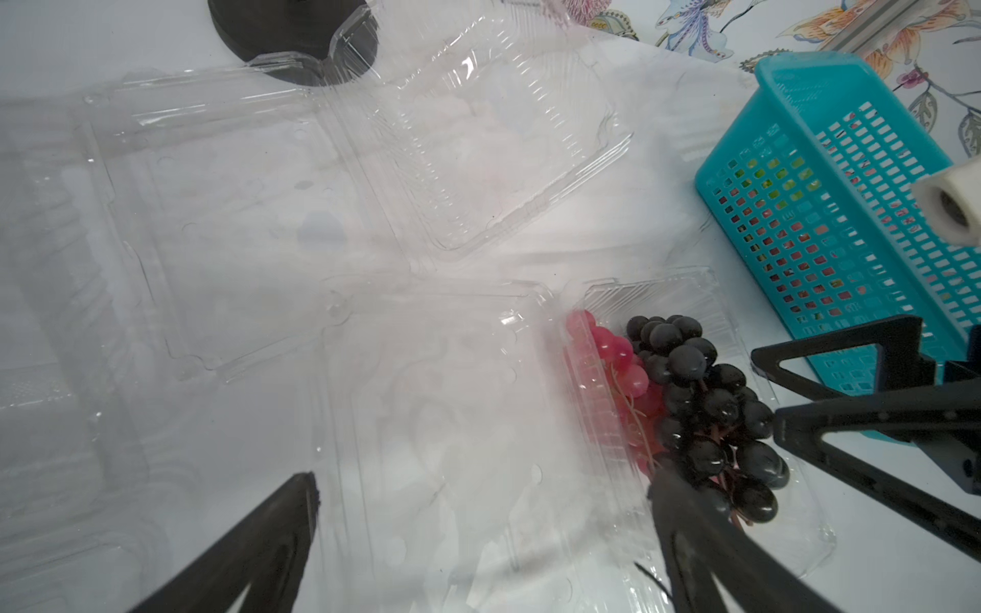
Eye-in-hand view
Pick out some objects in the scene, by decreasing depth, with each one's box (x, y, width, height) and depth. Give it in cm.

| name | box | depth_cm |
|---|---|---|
| clear plastic container | [331, 0, 301, 266] | 28.8 |
| teal plastic basket | [696, 53, 285, 341] | 26.9 |
| clear plastic container | [581, 268, 254, 308] | 25.3 |
| clear plastic container | [0, 54, 658, 557] | 17.8 |

